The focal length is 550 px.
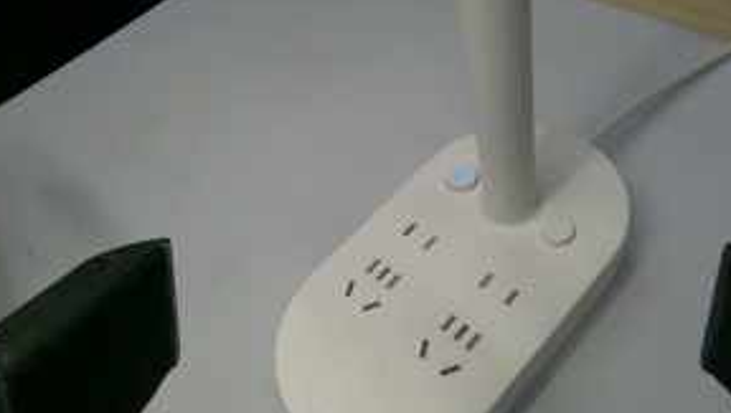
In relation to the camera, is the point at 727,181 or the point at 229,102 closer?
the point at 727,181

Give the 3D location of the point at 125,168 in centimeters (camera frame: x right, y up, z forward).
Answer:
(-16.3, 2.6, 38.1)

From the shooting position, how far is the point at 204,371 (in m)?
0.27

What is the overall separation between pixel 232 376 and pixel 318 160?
13.5cm

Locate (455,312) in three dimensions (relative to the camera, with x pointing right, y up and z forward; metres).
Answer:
(0.036, -0.043, 0.221)

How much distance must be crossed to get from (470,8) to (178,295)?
0.22 meters

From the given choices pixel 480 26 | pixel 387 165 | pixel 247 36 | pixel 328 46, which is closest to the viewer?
pixel 480 26

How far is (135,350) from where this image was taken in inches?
3.15

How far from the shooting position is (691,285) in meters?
0.23

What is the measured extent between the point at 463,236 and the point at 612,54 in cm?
17.0

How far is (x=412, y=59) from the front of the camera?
37.0cm

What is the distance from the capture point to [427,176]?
26.7cm

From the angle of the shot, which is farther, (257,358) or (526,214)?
(257,358)

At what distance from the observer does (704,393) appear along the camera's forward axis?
0.678 ft

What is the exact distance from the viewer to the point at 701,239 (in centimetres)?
24.4

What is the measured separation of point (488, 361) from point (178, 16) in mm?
416

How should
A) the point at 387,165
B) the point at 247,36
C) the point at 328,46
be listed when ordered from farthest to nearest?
the point at 247,36, the point at 328,46, the point at 387,165

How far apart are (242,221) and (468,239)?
0.470 ft

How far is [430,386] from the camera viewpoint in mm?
206

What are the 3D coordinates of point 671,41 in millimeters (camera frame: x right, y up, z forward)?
(180, 97, 319)

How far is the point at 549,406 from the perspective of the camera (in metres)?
0.22

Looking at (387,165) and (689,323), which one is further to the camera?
(387,165)

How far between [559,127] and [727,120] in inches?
3.25
